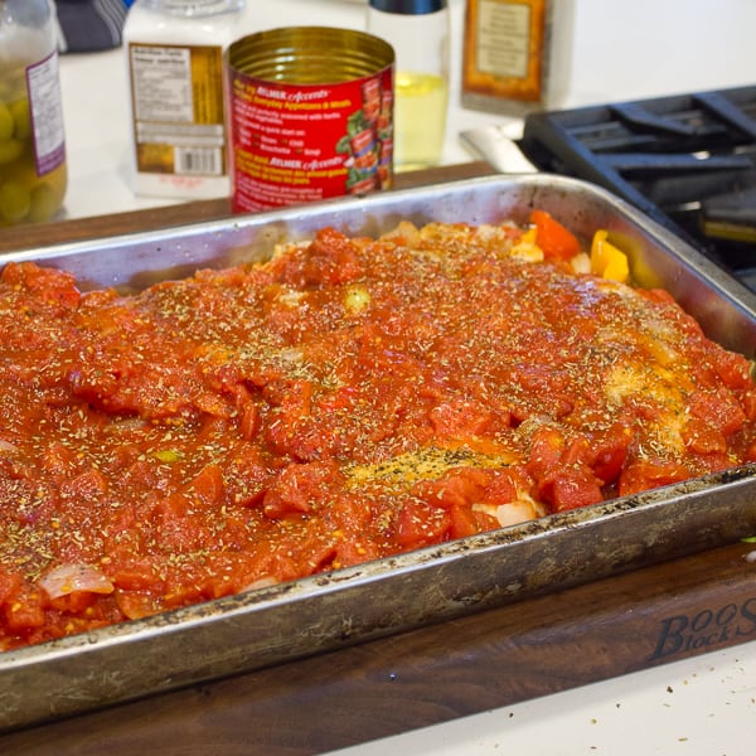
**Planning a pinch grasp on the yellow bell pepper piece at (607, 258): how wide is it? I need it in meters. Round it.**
0.02 meters

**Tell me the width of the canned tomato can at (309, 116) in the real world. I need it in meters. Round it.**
0.10 meters

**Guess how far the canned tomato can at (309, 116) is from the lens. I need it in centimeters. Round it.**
90 centimeters

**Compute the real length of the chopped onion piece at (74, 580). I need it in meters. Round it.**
0.03 meters

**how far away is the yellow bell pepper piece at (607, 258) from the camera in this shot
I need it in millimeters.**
921 millimeters

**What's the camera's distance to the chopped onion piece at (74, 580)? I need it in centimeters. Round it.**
72 centimeters

